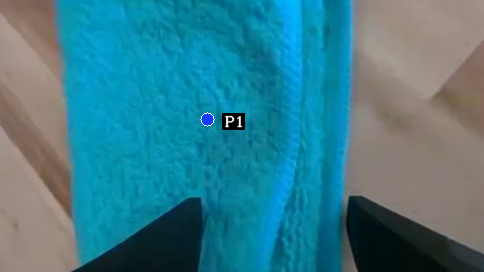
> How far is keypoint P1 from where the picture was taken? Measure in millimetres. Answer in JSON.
{"estimate_mm": 124}
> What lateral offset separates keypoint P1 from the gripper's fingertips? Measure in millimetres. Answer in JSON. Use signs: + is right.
{"right_mm": -23}
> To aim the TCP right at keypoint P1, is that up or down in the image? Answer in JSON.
{"estimate": "up"}
